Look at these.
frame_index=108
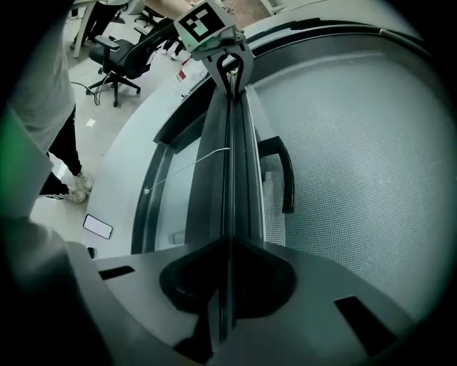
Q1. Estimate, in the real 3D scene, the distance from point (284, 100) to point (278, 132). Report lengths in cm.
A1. It comes to 11.7 cm.

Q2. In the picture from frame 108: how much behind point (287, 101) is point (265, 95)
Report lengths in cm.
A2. Just about 4.7 cm.

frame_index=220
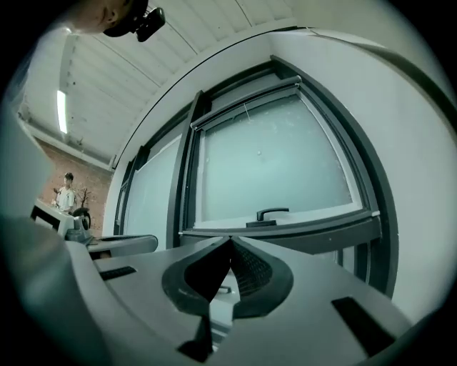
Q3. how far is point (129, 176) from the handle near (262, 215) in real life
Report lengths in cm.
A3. Just about 220.4 cm.

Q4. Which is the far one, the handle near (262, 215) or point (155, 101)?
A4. The farther one is point (155, 101).

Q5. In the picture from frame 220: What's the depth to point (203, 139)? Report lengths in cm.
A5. 77.4 cm or so.

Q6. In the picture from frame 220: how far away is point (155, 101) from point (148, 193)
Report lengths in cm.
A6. Approximately 128.4 cm.

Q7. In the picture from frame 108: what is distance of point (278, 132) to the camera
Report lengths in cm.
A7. Roughly 20.4 cm.

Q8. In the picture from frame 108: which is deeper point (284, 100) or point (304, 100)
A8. Point (284, 100), it's more distant.

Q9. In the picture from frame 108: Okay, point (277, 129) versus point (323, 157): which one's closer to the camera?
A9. Point (323, 157), by the look of it.

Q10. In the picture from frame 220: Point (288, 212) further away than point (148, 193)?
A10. no

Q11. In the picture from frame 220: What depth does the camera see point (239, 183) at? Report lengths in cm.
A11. Point (239, 183) sits about 51.8 cm away.

